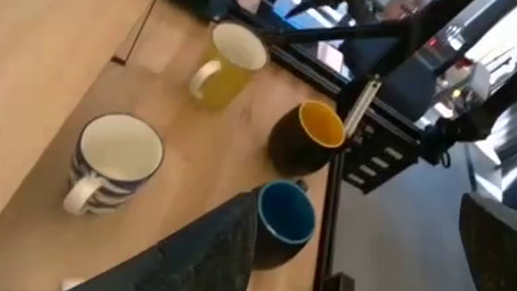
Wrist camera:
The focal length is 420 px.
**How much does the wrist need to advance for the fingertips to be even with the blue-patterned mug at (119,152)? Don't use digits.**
Thirty-one centimetres

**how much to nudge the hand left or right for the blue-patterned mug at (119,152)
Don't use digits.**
Twenty-two centimetres left

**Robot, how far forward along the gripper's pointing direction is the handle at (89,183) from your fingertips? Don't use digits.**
Twenty-seven centimetres

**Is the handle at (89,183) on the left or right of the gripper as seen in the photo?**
Left

